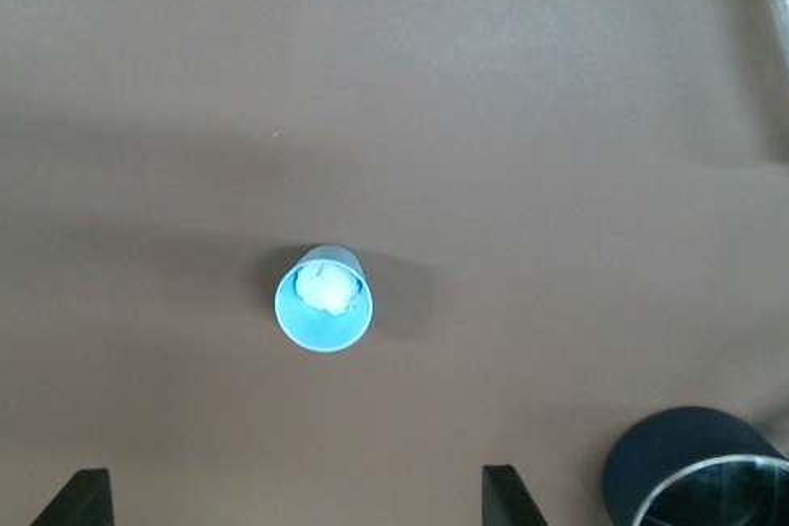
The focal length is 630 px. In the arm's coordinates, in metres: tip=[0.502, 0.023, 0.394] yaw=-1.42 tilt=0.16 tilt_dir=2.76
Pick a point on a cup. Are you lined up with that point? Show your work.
Cup: pixel (324, 300)
Where the gripper would land: (360, 197)
Gap right in the image ≈ -0.031 m
Gap up in the image ≈ -0.086 m
Image right, in the arm's axes = (cos(yaw), sin(yaw)) = (cos(-1.42), sin(-1.42)) = (0.150, -0.989)
Image up, in the arm's axes = (-sin(yaw), cos(yaw)) = (0.989, 0.150)
Move = gap right · image right + gap up · image up = -0.031 · (0.150, -0.989) + (-0.086) · (0.989, 0.150) = (-0.090, 0.018) m
Target = tip + move = (0.502, 0.023) + (-0.090, 0.018) = (0.412, 0.041) m
Length of the move = √((-0.090)² + 0.018²) = 0.092 m
Lined up (within 0.02 m)? 0.092 ≥ 0.02, so no
